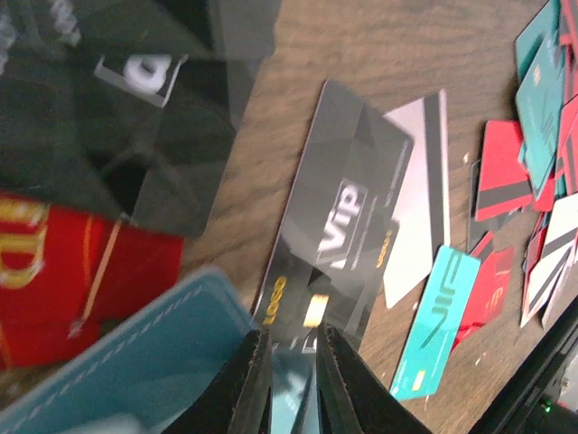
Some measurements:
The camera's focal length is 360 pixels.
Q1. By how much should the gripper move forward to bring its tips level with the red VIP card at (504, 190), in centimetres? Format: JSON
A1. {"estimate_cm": 12.9}

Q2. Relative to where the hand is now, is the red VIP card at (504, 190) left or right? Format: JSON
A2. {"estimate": "right"}

